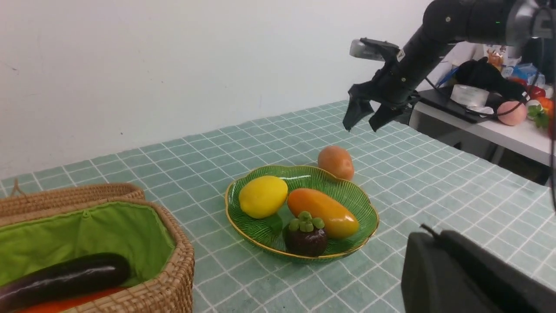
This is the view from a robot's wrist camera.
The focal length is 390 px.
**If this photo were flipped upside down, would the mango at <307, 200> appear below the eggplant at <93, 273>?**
Yes.

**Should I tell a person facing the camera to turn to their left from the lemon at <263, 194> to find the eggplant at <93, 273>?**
No.

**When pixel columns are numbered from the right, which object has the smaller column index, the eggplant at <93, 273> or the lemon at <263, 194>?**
The lemon.

